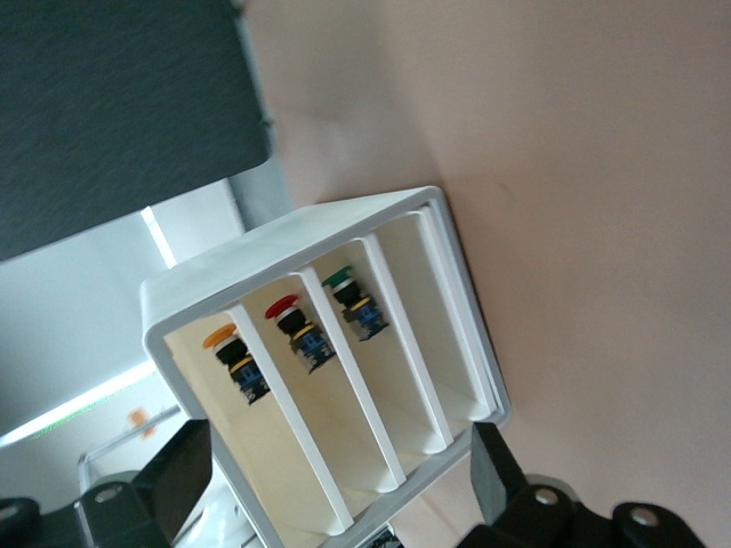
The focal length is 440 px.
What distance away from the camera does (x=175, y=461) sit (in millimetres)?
123

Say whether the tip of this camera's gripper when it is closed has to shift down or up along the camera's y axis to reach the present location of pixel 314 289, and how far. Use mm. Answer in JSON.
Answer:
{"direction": "up", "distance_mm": 53}

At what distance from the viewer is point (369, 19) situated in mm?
413

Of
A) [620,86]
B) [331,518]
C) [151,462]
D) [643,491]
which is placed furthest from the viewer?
[331,518]

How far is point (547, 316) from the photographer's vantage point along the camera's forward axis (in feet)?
1.280

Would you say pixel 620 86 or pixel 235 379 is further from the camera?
pixel 235 379

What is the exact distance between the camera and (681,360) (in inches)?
11.73

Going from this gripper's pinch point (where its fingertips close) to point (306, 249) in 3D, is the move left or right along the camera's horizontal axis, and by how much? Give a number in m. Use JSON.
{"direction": "left", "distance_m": 0.041}

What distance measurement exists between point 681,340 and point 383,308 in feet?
0.839

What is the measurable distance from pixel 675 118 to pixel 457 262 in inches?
9.23

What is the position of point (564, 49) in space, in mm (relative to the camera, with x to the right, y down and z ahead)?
(121, -142, 272)

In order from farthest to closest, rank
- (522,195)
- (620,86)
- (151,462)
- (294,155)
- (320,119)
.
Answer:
(294,155) > (320,119) > (522,195) > (620,86) > (151,462)

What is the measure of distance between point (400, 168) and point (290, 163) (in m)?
0.326

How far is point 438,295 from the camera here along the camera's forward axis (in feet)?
1.587

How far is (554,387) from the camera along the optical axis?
424mm

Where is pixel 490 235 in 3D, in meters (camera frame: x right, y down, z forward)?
(0.111, -0.040, 0.406)

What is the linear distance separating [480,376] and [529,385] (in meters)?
0.053

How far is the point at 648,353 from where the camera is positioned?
317 mm

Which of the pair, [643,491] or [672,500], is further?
[643,491]

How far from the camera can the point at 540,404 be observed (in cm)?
45.6

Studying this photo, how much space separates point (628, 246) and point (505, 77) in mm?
146

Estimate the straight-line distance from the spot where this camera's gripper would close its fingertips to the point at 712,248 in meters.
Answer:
0.238

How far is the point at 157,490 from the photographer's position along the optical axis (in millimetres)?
115

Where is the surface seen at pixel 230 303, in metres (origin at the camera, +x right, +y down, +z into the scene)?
(-0.110, 0.019, 0.350)

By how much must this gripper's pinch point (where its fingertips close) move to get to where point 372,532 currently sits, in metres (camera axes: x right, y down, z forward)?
(0.014, 0.185, 0.265)

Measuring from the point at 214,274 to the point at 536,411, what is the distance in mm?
359

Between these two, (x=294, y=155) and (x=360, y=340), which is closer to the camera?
(x=360, y=340)
